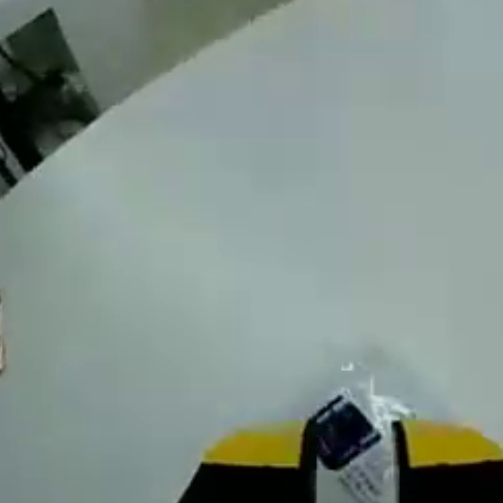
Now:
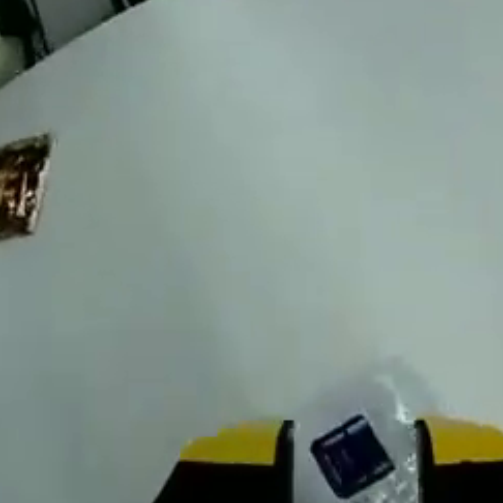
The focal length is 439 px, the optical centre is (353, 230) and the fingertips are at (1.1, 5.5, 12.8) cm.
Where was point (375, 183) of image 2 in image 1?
[297, 239]
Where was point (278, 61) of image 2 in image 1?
[180, 176]
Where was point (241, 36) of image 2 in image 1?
[143, 165]
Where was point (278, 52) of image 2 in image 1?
[178, 169]
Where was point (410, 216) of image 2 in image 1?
[336, 251]
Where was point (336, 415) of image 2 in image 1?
[320, 398]
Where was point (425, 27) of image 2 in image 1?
[295, 113]
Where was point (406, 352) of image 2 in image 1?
[376, 342]
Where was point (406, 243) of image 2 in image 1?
[340, 270]
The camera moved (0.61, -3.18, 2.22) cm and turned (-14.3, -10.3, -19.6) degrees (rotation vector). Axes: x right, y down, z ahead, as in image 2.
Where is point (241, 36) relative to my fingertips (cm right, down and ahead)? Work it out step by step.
In image 1: (143, 165)
Lens distortion: too large to triangulate
Depth by eye ≈ 23.0 cm
Right of the camera ≈ -6.5 cm
Down from the camera ≈ -11.2 cm
Offset = (right, down, depth) − fingertips = (-6.5, -11.2, 23.0) − (1.1, 5.5, 12.8) = (-7.6, -16.7, 10.2) cm
Between the fingers? no
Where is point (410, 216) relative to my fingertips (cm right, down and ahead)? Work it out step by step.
In image 1: (336, 251)
Lens distortion: small
With the camera's turn undone = (336, 251) rotated by (14.3, 10.3, 19.6) degrees = (427, 148)
Shift in y = 148 − 216 = -68 px
Pixels from centre = 148 − 230 = -82 px
Depth = (focal length × move down − pixels from centre × move ahead) / shift = (439 × (-3.18) − (-82) × 2.22) / (-68) = (-1396.02 − (-182.04)) / (-68) = -1213.98 / (-68) = 17.9 cm
Right of the camera = (x − centre x) × depth / focal length = (410 − 353) × 17.9 / 439 = 2.3 cm
Down from the camera = (y − centre y) × depth / focal length = (216 − 230) × 17.9 / 439 = -0.6 cm
Offset = (right, down, depth) − fingertips = (2.3, -0.6, 17.9) − (1.1, 5.5, 12.8) = (1.2, -6.1, 5.1) cm
Between the fingers? no
